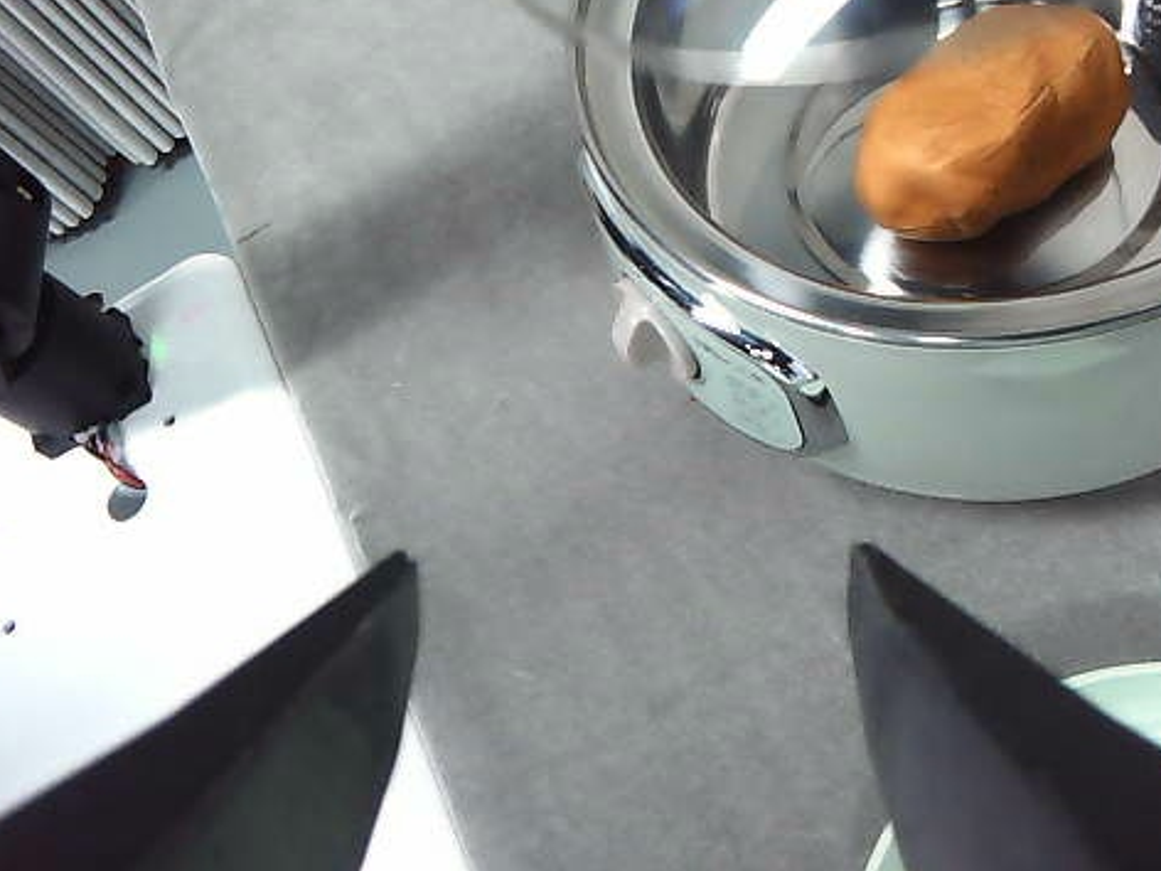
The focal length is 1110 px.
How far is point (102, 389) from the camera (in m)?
0.487
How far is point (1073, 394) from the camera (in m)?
0.287
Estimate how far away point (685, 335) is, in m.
0.325
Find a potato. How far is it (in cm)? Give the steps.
Position in the image: (1014, 102)
Endpoints: (933, 50), (1050, 196)
Size in pixels = sqrt((1050 - 933)^2 + (196 - 50)^2) = 187 px
True size ≈ 6.0 cm
Distance = focal length * true size / size in pixels = 1110 * 6.0 / 187 = 35.6 cm
